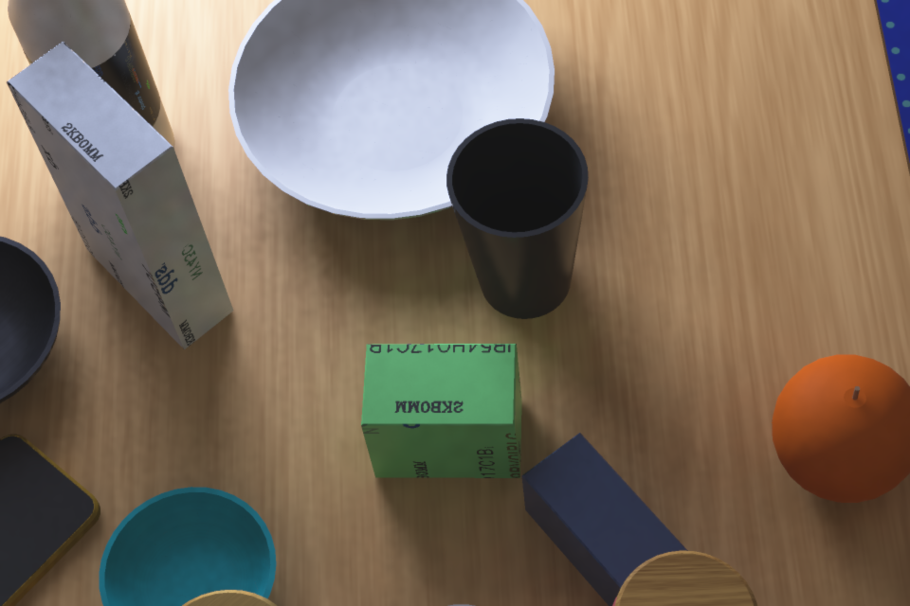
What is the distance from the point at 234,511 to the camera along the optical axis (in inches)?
37.39

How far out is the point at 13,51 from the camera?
1129 millimetres

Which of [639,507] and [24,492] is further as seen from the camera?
[24,492]

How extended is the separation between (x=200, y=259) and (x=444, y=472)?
170 millimetres

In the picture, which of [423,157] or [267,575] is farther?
[423,157]

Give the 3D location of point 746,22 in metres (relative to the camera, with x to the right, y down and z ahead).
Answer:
(0.174, -0.168, 1.098)

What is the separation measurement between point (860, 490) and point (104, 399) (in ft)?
1.330

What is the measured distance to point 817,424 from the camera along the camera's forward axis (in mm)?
897

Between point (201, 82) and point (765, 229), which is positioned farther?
point (201, 82)

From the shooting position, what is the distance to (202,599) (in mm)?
793

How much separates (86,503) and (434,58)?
33.6 cm

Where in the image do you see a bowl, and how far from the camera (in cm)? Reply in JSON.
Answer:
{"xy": [382, 95], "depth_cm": 108.7}

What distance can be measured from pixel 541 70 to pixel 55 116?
0.292 meters

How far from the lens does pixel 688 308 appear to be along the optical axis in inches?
39.60

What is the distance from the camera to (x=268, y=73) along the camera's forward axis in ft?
3.541

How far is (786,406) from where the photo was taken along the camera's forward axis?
91.4 cm

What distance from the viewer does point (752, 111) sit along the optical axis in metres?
1.066

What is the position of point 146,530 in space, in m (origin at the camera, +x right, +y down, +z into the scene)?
(-0.160, 0.118, 0.953)
